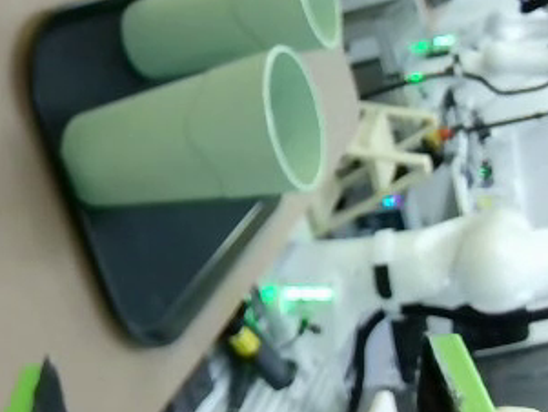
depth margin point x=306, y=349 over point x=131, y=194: 26.0 inches
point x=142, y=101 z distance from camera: 15.9 inches
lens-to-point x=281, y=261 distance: 41.9 inches
